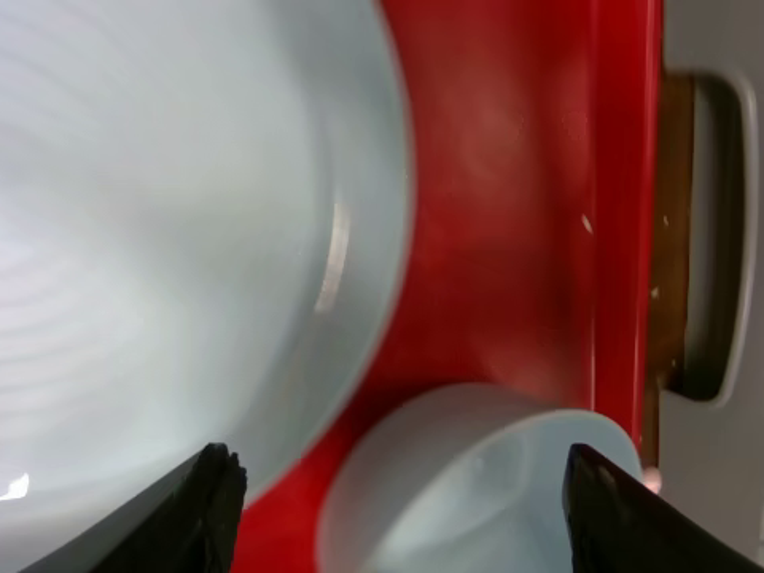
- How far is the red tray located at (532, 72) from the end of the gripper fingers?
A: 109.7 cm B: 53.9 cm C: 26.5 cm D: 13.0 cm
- D
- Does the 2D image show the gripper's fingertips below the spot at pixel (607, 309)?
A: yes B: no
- A
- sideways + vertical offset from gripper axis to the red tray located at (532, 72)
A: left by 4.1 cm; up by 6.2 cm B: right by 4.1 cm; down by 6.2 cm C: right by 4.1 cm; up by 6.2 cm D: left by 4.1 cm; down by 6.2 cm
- C
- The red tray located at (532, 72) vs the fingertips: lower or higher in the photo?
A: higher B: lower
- A
